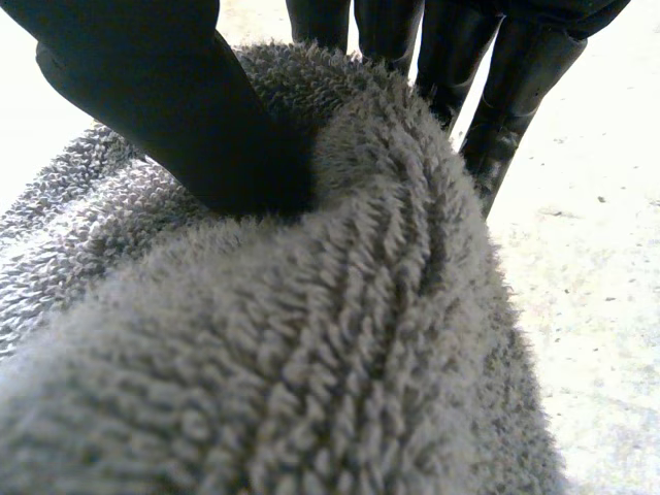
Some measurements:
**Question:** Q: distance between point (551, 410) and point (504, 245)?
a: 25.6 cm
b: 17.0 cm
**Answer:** a: 25.6 cm

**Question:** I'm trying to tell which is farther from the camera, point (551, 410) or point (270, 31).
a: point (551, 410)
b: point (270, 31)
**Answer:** b: point (270, 31)

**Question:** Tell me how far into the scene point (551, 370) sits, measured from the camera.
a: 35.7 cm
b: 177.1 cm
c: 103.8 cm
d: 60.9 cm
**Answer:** d: 60.9 cm

